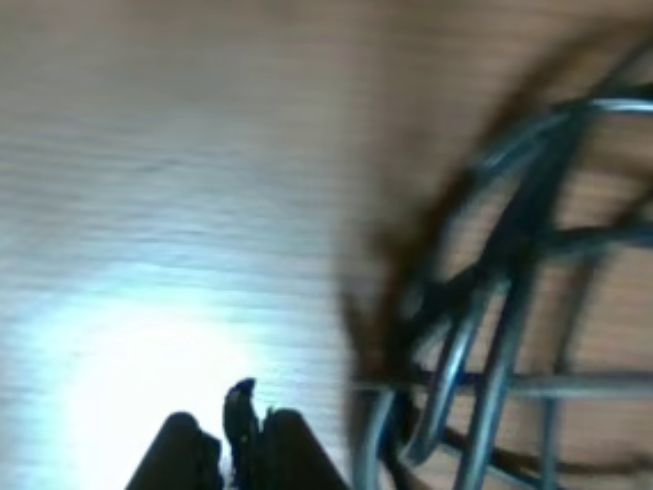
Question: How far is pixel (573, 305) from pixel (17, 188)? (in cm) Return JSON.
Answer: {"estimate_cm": 15}

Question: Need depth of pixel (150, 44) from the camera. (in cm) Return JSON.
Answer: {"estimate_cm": 16}

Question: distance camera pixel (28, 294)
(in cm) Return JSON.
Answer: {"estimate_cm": 18}

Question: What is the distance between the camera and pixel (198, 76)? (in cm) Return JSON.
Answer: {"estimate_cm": 17}

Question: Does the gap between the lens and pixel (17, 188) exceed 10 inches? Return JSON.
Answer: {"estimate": false}

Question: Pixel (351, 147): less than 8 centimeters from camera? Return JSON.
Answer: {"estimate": false}

